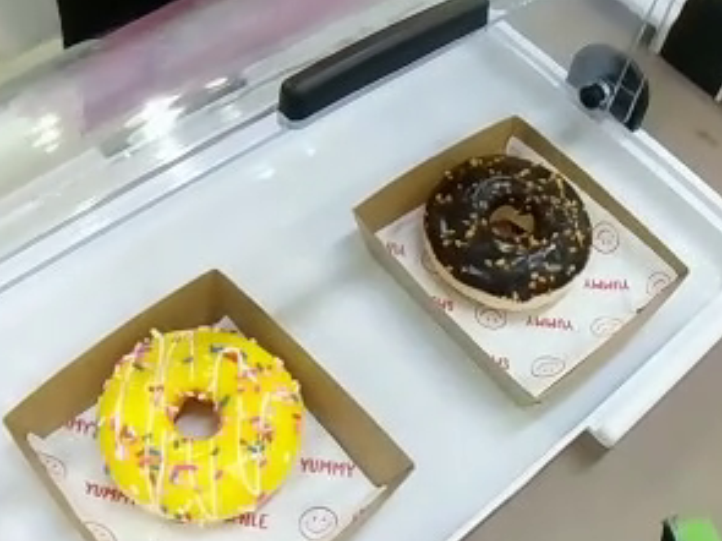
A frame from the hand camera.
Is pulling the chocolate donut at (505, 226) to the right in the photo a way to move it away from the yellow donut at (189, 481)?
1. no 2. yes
2
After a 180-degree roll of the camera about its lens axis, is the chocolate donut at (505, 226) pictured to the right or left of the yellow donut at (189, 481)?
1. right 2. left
2
